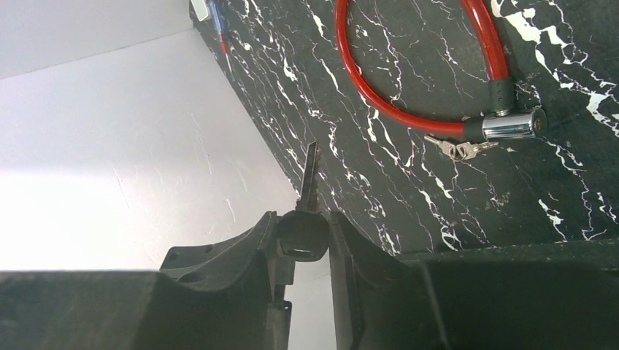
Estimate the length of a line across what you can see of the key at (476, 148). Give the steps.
Physical size: about 3.9 cm
Edges: (458, 153), (498, 143)
Size in pixels = sqrt((498 - 458)^2 + (153 - 143)^2) = 41 px
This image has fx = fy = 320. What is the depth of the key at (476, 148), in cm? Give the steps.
Depth = focal length * physical size / size in pixels = 320 * 3.9 / 41 = 30.4 cm
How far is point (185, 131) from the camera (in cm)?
76.1
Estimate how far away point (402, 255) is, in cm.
51.0
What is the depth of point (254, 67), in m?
0.62
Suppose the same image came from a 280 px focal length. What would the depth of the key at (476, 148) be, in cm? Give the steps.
Depth = focal length * physical size / size in pixels = 280 * 3.9 / 41 = 26.6 cm
